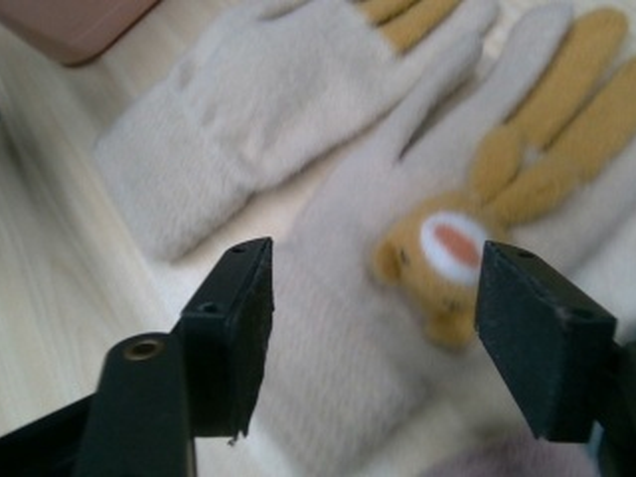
In three-dimensional space, how far apart are the surface at x=295, y=326 and the surface at x=4, y=161?
20.5 cm

How far into the scene is the surface at x=599, y=269, counting from the camera?
14.2 cm

Find the distance between the surface at x=175, y=163 and the camera.
18.9 cm

Camera-wise, the surface at x=295, y=326 or the surface at x=4, y=161, which is closer?
The surface at x=295, y=326

